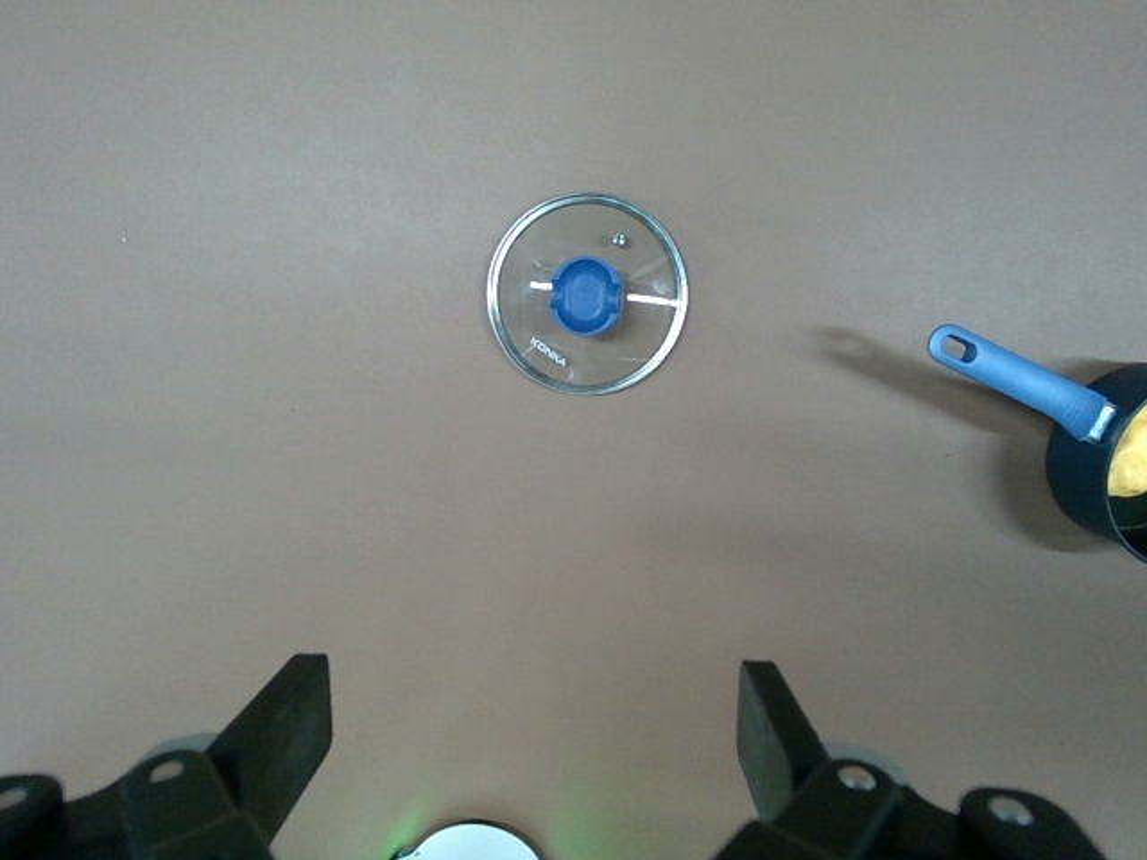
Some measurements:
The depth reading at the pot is 0.566 meters.
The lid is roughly 0.172 meters across.
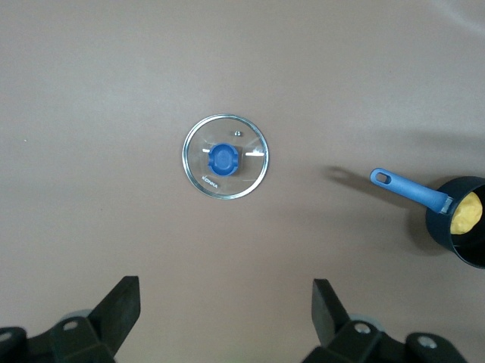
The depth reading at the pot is 0.556 meters.
